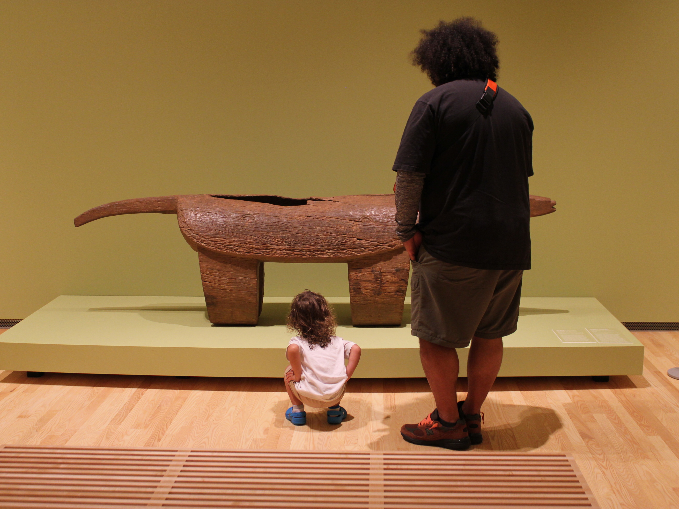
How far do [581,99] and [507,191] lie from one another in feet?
6.60

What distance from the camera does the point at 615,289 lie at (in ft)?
12.7

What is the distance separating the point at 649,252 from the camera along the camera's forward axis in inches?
150

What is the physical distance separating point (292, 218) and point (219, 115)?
3.62 feet

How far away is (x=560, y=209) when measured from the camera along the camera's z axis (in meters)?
3.78

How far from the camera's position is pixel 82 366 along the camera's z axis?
2965 millimetres

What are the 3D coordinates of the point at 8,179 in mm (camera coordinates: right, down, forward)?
(-2168, -488, 3784)

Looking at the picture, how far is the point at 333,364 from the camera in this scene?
244 cm

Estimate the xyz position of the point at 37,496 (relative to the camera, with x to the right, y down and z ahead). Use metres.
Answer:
(-0.95, 0.76, 1.81)

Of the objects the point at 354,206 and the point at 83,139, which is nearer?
the point at 354,206

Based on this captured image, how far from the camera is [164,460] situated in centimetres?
200

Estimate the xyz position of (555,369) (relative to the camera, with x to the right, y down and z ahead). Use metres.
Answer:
(1.08, 0.58, 2.92)

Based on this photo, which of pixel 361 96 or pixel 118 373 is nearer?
pixel 118 373

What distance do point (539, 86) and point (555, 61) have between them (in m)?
0.17

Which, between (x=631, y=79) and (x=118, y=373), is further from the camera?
(x=631, y=79)

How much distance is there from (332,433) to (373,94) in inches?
84.5

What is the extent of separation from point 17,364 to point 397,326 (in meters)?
1.99

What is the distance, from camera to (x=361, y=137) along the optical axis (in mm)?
3726

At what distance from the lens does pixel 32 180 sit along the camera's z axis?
149 inches

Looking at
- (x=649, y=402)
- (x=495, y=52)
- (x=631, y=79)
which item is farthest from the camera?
(x=631, y=79)

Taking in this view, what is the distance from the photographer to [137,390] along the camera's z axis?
115 inches

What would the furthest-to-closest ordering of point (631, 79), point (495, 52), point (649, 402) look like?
point (631, 79)
point (649, 402)
point (495, 52)

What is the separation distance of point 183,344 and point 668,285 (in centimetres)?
311
